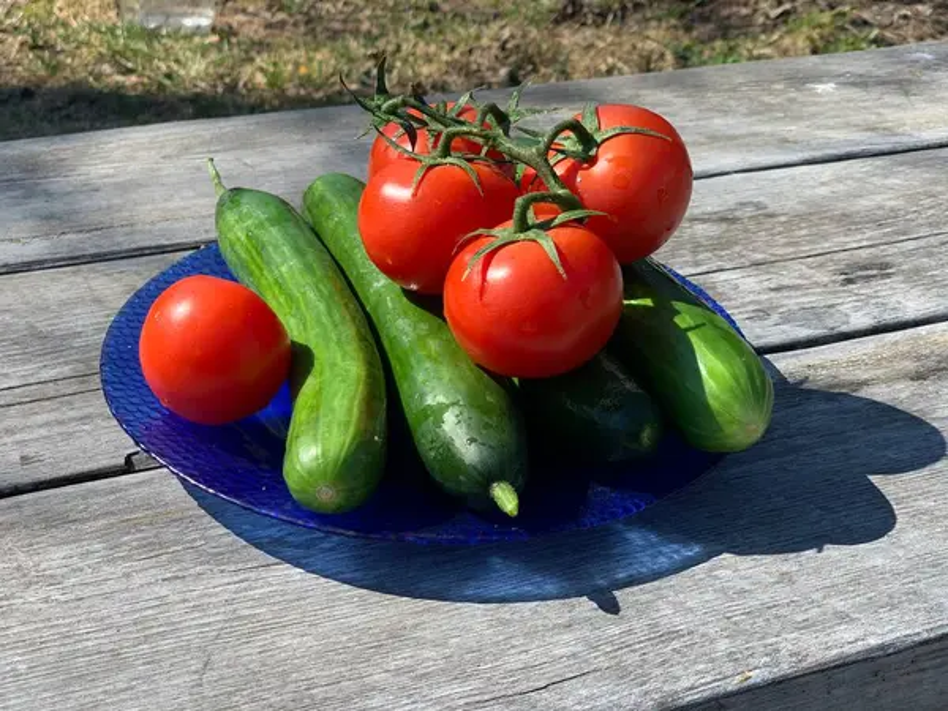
Q1. Tell me how far into the scene the blue glass plate located at (403, 481) sits, measured from the camera. Round it.
A1. 31 inches.

Q2. Compute the norm of the vector from the cluster of tomatoes located at (523, 272) to the green cucumber located at (316, 348). Round it.
A2. 4 inches.

Q3. Compute the depth of the red tomato located at (534, 304) in camera coordinates. Round it.
A3. 29 inches.

